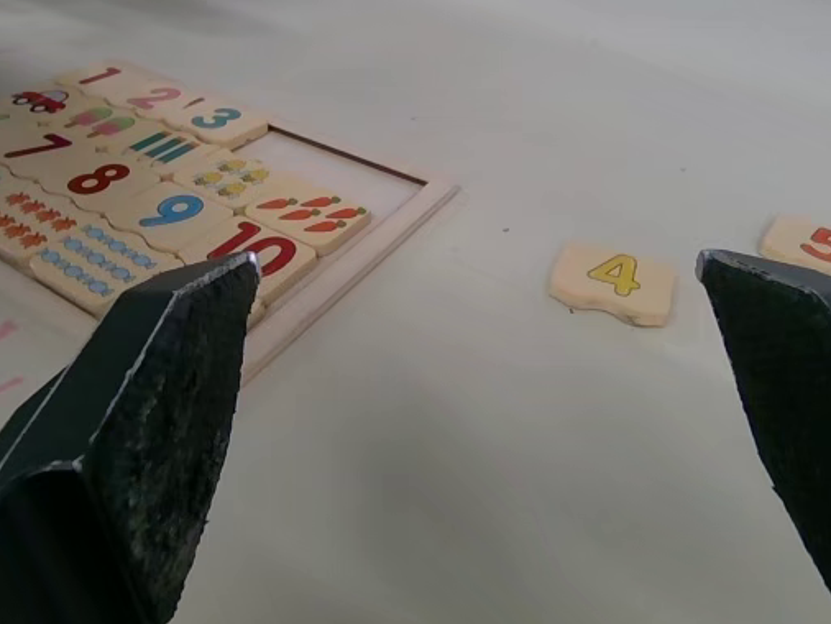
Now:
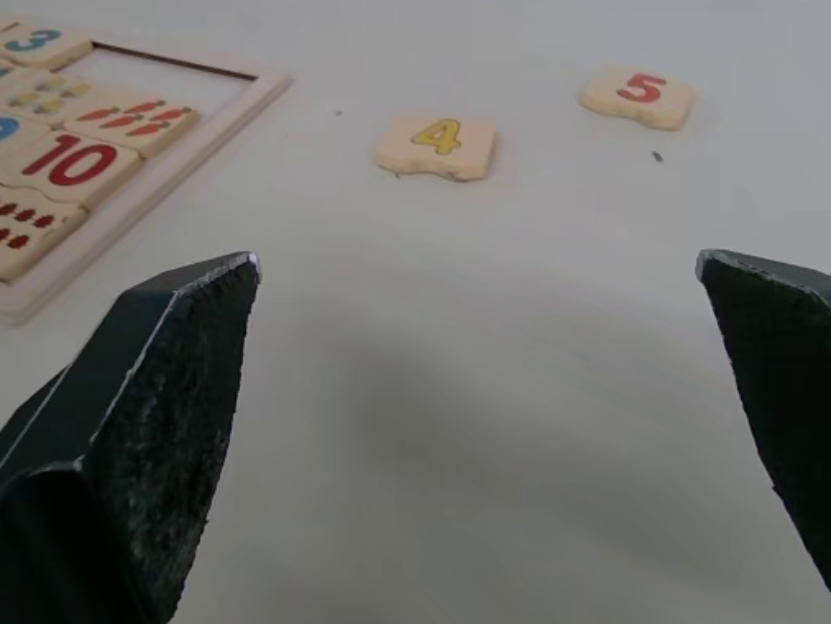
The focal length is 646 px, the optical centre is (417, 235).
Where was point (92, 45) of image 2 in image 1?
[268, 127]
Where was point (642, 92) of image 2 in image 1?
[829, 250]
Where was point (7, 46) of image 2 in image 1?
[193, 121]
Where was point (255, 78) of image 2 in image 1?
[425, 183]
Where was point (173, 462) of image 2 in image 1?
on the gripper
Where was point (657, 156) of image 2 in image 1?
out of view
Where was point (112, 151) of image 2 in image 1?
[291, 246]
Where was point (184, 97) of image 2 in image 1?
[358, 196]
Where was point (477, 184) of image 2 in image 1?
[654, 331]
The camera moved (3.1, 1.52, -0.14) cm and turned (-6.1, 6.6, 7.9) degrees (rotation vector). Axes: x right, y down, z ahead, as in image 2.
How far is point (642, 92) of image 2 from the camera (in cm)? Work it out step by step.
Same point in image 1: (829, 250)
Lens distortion: small
With the camera's turn undone = (829, 250) rotated by (6.1, -6.6, -7.9) degrees = (728, 134)
Disparity in x = 728 − 642 = 86 px
Pixels from centre = 728 − 417 = 311 px
Depth = (focal length × move right − pixels from centre × move ahead) ÷ disparity = (646 × 3.1 − 311 × (-0.14)) ÷ 86 = (2002.6 − (-43.54)) ÷ 86 = 2046.14 ÷ 86 = 23.8 cm
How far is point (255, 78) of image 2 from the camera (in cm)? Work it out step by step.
Same point in image 1: (425, 183)
Lens distortion: small
With the camera's turn undone = (425, 183) rotated by (6.1, -6.6, -7.9) degrees = (338, 117)
Disparity in x = 338 − 255 = 83 px
Pixels from centre = 338 − 417 = -79 px
Depth = (focal length × move right − pixels from centre × move ahead) ÷ disparity = (646 × 3.1 − (-79) × (-0.14)) ÷ 83 = (2002.6 − 11.06) ÷ 83 = 1991.54 ÷ 83 = 24.0 cm
